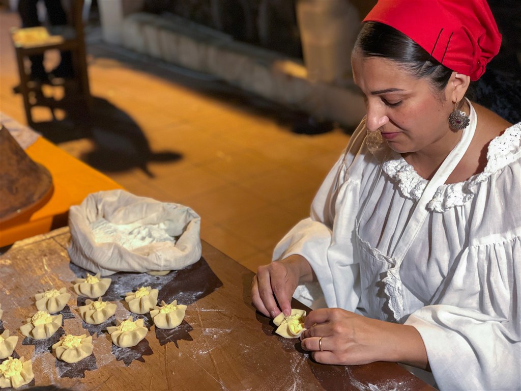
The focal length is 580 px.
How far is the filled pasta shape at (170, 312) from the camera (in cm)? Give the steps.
Edge pixels: (149, 313), (185, 313)
Actual size: about 8.4 cm
Size in the image = 185 - 149 = 36 px
Depth = focal length * actual size / size in the image = 580 * 8.4 / 36 = 135.3 cm
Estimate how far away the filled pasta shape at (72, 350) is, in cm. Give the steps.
Edge pixels: (52, 348), (93, 348)
Actual size: about 8.8 cm
Size in the image = 93 - 52 = 41 px
Depth = focal length * actual size / size in the image = 580 * 8.8 / 41 = 124.5 cm
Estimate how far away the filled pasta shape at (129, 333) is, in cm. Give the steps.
Edge pixels: (112, 342), (145, 326)
Actual size: about 8.3 cm
Size in the image = sqrt((145 - 112)^2 + (342 - 326)^2) = 37 px
Depth = focal length * actual size / size in the image = 580 * 8.3 / 37 = 130.1 cm
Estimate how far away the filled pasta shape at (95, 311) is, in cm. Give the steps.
Edge pixels: (78, 307), (116, 307)
Actual size: about 9.2 cm
Size in the image = 116 - 78 = 38 px
Depth = focal length * actual size / size in the image = 580 * 9.2 / 38 = 140.4 cm
